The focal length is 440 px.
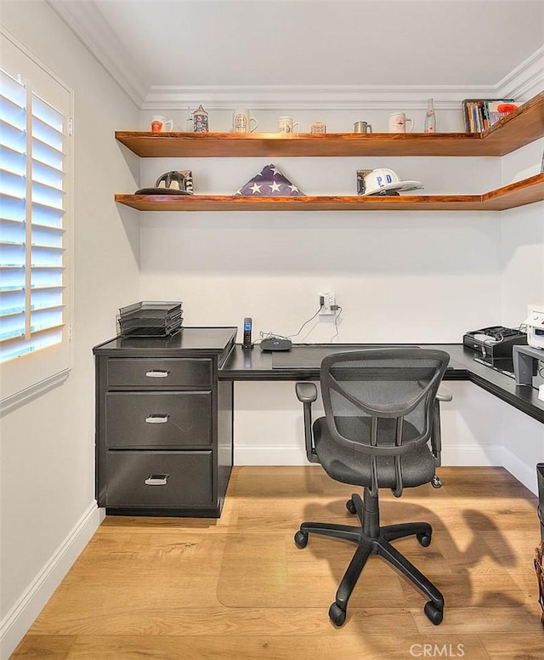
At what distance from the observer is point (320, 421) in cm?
208

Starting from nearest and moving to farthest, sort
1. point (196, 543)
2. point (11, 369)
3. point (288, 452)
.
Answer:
point (11, 369) < point (196, 543) < point (288, 452)

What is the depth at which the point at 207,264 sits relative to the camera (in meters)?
2.84

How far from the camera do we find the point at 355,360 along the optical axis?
1579 mm

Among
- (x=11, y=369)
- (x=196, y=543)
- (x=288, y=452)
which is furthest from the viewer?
(x=288, y=452)

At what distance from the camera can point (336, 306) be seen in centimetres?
280

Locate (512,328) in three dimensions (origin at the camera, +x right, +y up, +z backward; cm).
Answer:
(147, 1, -267)

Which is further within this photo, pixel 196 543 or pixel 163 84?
pixel 163 84

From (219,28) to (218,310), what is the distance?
153 centimetres

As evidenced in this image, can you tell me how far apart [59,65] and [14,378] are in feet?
4.24

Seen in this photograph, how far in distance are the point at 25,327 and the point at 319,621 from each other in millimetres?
1509

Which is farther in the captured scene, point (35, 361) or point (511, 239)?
point (511, 239)

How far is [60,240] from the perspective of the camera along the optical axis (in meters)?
1.79

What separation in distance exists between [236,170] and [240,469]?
1.95 metres

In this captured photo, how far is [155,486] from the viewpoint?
221 cm

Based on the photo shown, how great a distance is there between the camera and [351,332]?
286 centimetres

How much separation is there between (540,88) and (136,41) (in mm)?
2179

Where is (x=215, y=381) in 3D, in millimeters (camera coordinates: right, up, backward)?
(-281, -256, -2168)

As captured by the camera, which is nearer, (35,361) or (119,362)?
(35,361)

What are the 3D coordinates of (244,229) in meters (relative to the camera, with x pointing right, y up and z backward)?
(-0.18, 0.65, -2.82)

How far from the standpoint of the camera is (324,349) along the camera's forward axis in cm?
268

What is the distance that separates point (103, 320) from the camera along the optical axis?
229cm

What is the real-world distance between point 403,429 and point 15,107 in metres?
1.81
